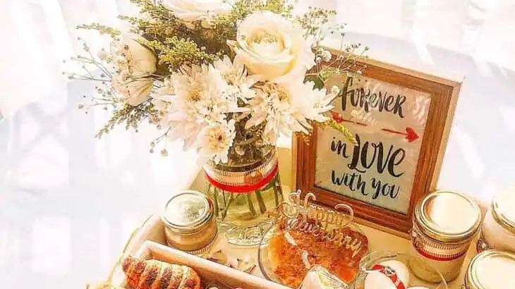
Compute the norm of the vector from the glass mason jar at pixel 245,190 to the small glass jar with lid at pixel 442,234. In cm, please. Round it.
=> 21 cm.
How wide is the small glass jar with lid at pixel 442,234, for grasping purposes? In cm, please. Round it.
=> 6 cm.
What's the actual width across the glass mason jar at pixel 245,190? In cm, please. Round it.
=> 8 cm.
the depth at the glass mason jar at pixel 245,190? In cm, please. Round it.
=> 103 cm.
